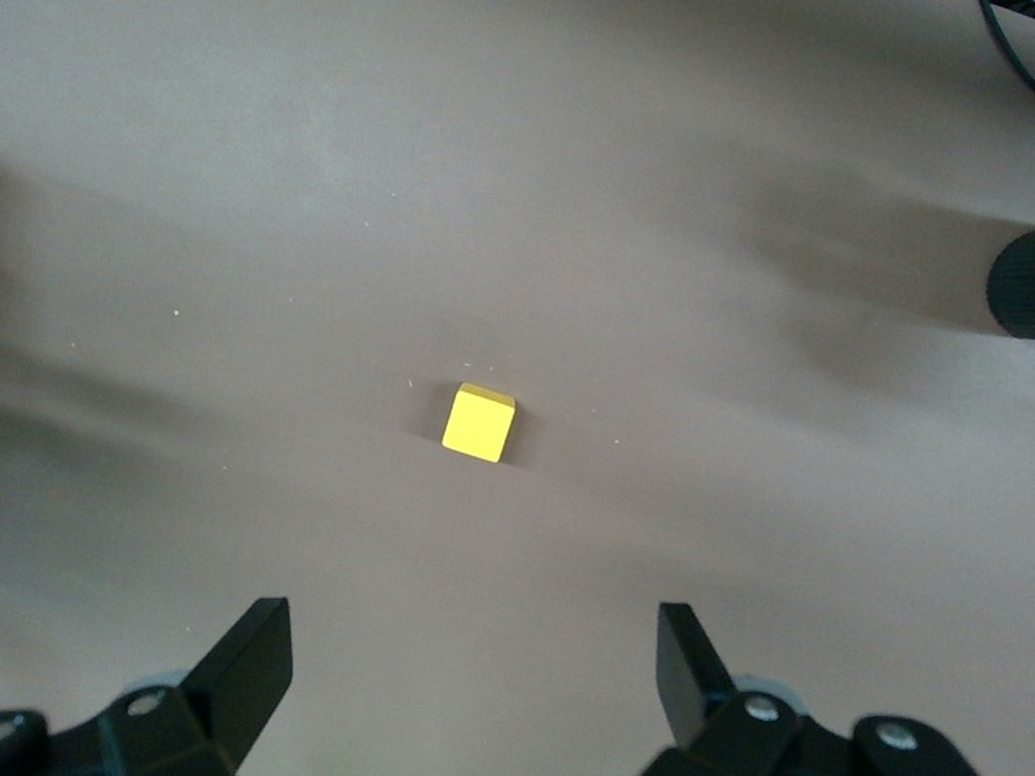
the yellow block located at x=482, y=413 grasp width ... 5 centimetres
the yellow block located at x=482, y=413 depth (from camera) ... 52 centimetres
